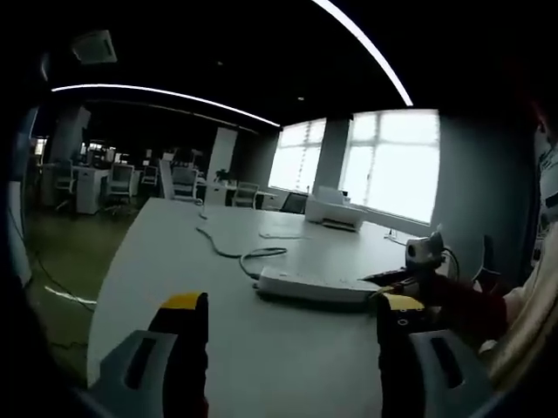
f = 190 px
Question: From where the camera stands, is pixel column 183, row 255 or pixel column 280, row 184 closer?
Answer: pixel column 183, row 255

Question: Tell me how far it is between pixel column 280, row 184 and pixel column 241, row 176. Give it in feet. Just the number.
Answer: 6.3

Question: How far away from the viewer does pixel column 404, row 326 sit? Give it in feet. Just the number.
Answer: 0.2

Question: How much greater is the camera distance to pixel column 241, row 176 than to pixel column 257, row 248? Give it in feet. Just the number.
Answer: 18.0

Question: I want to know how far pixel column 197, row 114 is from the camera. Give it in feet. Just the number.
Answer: 13.9

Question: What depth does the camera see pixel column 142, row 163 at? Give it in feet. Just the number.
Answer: 13.4

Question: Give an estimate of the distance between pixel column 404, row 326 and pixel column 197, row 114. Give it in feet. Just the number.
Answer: 18.7

